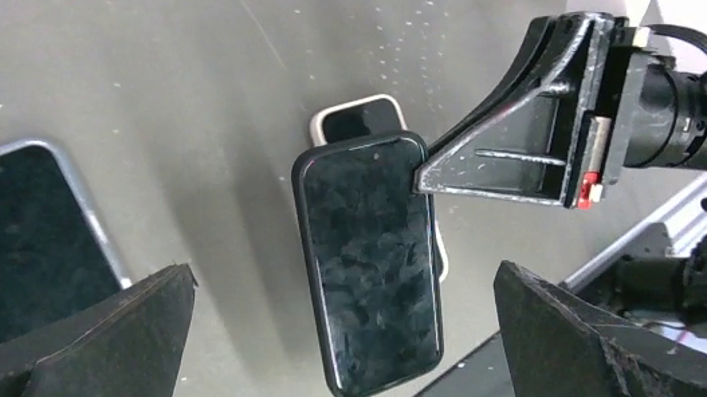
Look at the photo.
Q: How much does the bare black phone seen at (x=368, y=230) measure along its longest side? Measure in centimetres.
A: Around 13.8 centimetres.
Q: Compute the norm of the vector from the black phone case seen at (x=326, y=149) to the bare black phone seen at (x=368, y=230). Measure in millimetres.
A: Around 48 millimetres.
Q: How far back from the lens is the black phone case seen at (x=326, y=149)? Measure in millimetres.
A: Around 257 millimetres.
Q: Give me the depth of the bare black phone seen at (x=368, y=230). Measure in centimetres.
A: Around 27.3 centimetres.
